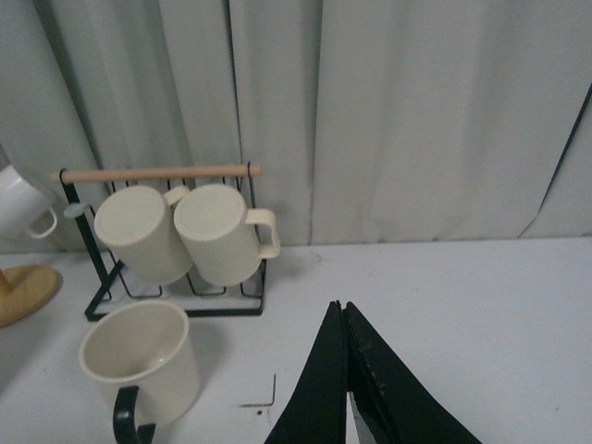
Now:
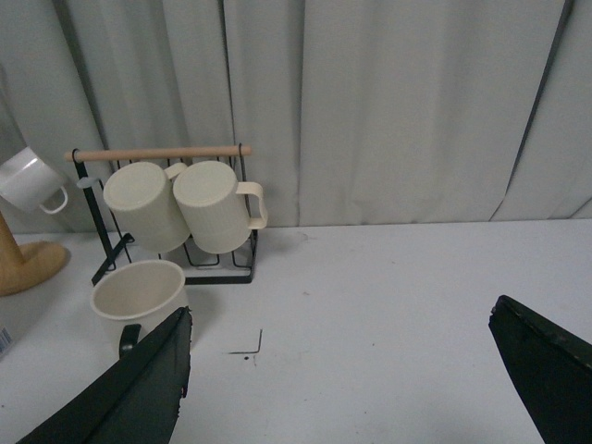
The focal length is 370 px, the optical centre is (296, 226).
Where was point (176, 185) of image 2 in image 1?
[177, 214]
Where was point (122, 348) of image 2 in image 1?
[117, 415]
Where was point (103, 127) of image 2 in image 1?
[94, 141]
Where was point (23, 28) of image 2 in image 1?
out of view
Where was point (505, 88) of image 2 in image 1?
[548, 96]
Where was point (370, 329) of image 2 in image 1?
hidden
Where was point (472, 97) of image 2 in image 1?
[509, 107]
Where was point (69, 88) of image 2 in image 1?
[55, 99]
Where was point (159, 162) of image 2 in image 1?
[158, 184]
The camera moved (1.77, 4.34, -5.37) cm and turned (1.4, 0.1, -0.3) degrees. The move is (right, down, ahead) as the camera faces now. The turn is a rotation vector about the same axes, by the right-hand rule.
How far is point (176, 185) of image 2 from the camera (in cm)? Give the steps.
In image 1: (177, 214)
Lens distortion: small
Without the rotation = (177, 214) rotated by (-1.4, -0.1, 0.3) degrees = (176, 222)
Shift in y = 222 − 185 = 37 px
Pixels from centre = 222 − 226 = -4 px
Depth = (focal length × move down − pixels from centre × move ahead) / shift = (370 × 4.34 − (-4) × (-5.37)) / 37 = (1605.8 − 21.48) / 37 = 1584.32 / 37 = 42.8 cm
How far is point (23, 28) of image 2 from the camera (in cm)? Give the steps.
In image 1: out of view, so can't triangulate
Depth by eye ≈ 43.8 cm
